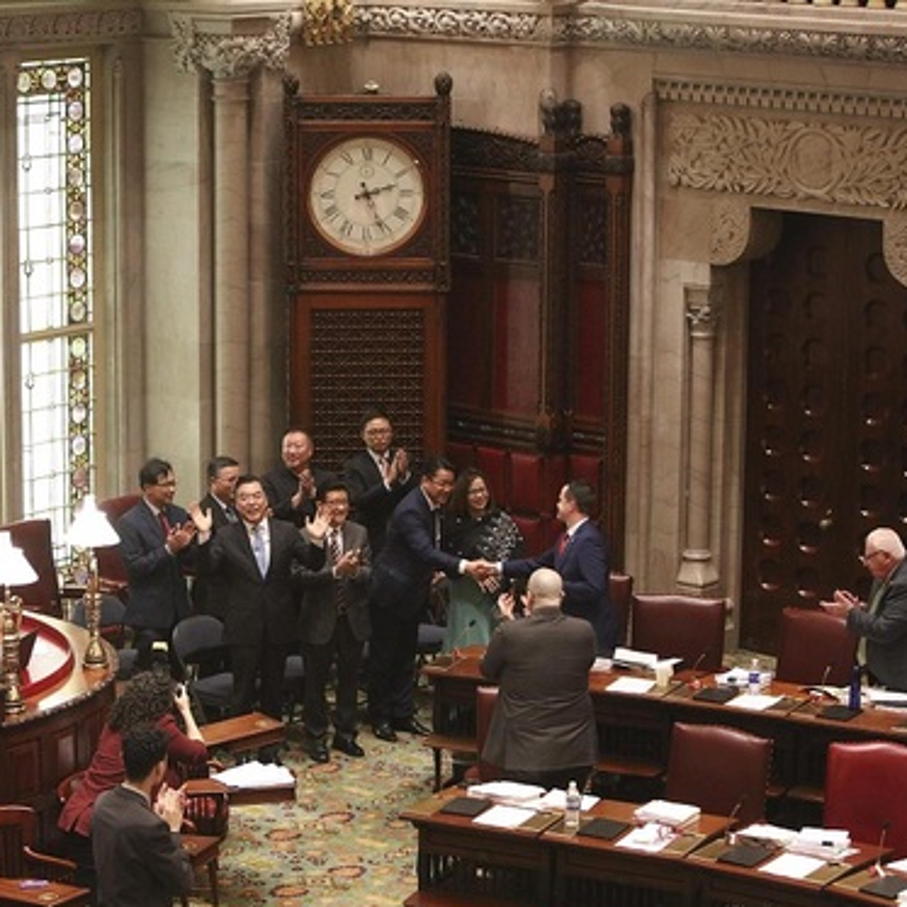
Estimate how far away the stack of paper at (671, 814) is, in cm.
1318.0
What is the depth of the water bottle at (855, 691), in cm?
1446.1
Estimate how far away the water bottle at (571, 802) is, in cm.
1318.8
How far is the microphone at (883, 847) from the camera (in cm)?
1281.2
